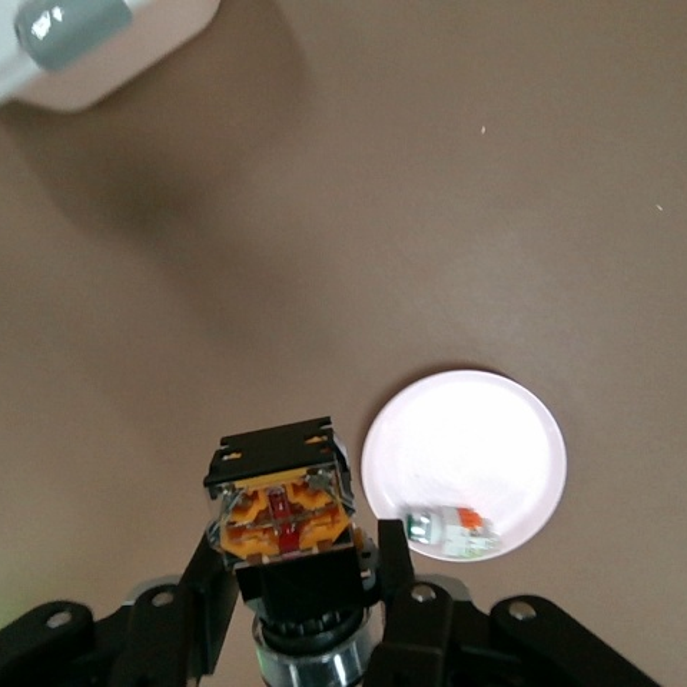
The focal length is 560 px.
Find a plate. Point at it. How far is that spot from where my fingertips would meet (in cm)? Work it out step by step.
Where the fingertips would meet: at (306, 547), depth ≈ 16.4 cm
Plate: at (464, 440), depth ≈ 51.6 cm
Ahead = object depth − fingertip depth = 51.6 − 16.4 = 35.2 cm
Right of the fingertips ≈ 12.4 cm
Down from the fingertips ≈ 2.8 cm
Straight-line distance = √(ahead² + right² + down²) = √(35.2² + 12.4² + 2.8²) = 37.4 cm
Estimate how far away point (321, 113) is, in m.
0.47
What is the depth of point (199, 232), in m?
0.49
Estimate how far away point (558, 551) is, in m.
0.53
